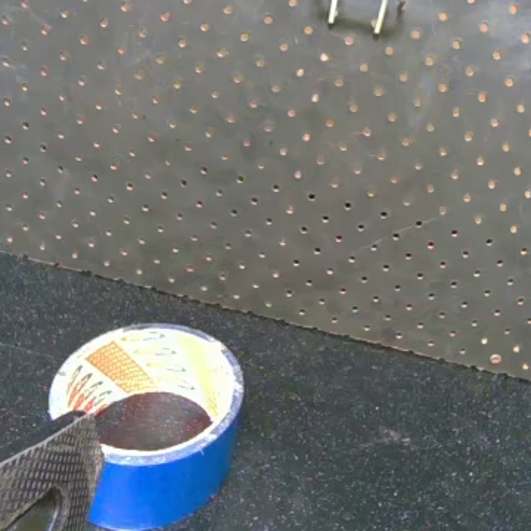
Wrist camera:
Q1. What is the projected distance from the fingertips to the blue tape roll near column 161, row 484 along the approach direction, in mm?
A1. Roughly 64 millimetres.

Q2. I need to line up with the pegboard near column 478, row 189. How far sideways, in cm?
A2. Right by 10.3 centimetres.

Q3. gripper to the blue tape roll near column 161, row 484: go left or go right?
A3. Left.

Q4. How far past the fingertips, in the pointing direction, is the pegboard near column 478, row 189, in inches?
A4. Roughly 9.6 inches.

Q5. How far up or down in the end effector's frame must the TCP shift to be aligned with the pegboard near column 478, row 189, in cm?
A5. Down by 3.3 centimetres.

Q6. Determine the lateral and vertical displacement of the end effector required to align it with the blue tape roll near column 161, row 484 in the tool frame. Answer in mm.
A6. Left by 70 millimetres, down by 106 millimetres.

